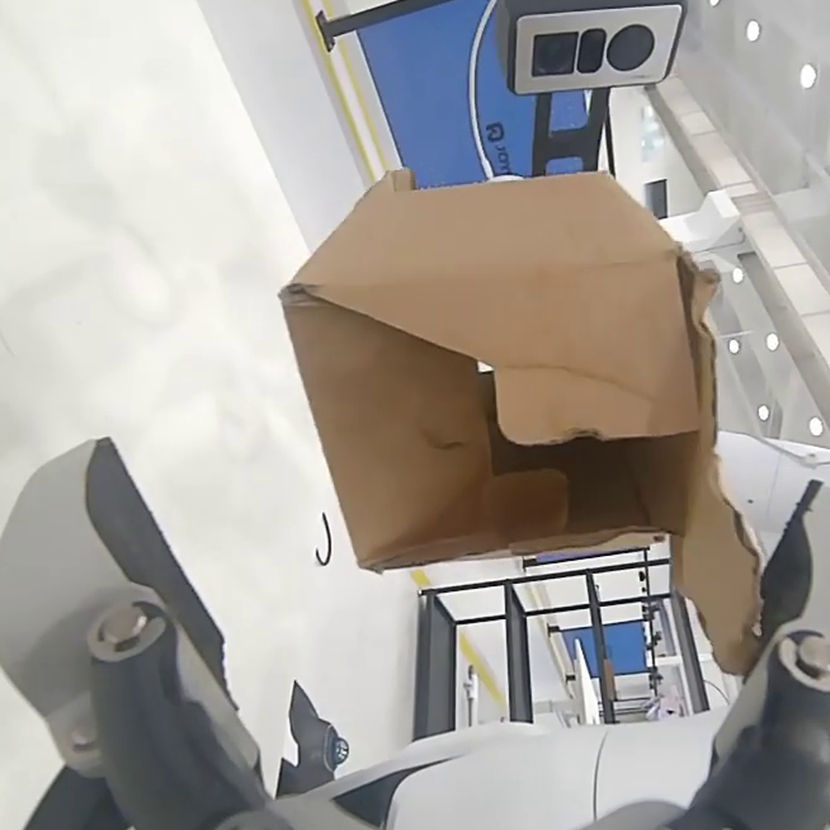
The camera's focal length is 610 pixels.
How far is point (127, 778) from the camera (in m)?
0.065
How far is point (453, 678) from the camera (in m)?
2.638
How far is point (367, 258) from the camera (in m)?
0.133
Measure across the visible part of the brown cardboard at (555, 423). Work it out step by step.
Actual span: about 8.7 cm
Edges: (327, 460), (713, 399)
Span in the image = sqrt((713 - 327)^2 + (460 - 399)^2) = 391 px
